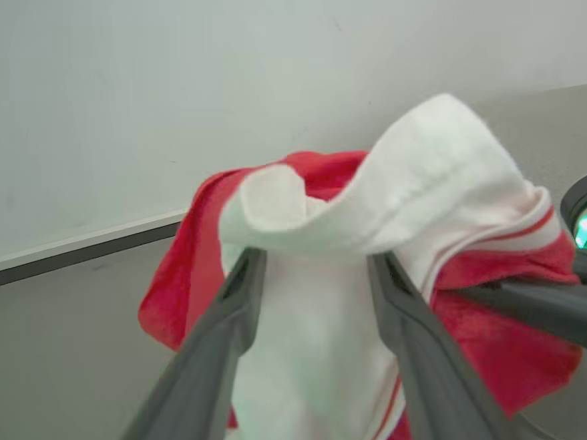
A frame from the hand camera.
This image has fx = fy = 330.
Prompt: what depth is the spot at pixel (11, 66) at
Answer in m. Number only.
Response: 0.47

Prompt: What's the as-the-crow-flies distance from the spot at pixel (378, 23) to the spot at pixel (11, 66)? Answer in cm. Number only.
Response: 64

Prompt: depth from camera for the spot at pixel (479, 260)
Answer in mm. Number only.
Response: 109

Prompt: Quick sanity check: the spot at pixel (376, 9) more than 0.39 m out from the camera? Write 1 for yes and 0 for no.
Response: 1

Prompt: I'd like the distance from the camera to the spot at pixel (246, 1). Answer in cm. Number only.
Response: 55

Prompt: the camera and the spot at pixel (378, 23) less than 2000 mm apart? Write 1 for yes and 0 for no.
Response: 1

